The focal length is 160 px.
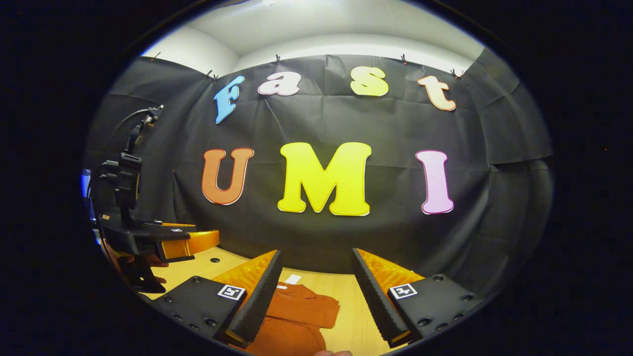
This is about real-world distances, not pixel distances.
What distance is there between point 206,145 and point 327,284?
3.229ft

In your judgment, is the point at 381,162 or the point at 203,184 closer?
the point at 381,162

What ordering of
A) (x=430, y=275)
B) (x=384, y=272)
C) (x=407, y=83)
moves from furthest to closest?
(x=407, y=83) → (x=430, y=275) → (x=384, y=272)

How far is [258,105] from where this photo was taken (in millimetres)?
678

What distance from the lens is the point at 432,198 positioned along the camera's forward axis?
21.20 inches

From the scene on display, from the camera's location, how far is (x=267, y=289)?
0.084 metres

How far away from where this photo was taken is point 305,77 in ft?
2.244

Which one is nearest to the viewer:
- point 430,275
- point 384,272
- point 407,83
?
point 384,272

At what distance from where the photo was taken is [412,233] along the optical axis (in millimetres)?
546

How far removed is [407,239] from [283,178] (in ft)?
1.967

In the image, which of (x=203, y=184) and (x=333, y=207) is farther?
(x=203, y=184)

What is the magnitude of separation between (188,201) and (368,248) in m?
0.980

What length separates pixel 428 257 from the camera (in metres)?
0.541

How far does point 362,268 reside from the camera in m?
0.104

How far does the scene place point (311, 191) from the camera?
60.5 cm

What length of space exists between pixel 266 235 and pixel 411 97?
41.25 inches

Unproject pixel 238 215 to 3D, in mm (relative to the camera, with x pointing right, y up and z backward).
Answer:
(-358, -173, -645)

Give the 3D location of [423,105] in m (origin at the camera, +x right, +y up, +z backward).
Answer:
(0.548, 0.452, -0.589)

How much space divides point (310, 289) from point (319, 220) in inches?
13.21

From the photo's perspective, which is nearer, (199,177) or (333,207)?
(333,207)

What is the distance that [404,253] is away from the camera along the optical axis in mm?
558

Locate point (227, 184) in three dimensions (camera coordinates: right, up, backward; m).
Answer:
(-0.420, -0.012, -0.661)

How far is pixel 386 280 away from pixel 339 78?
904 mm
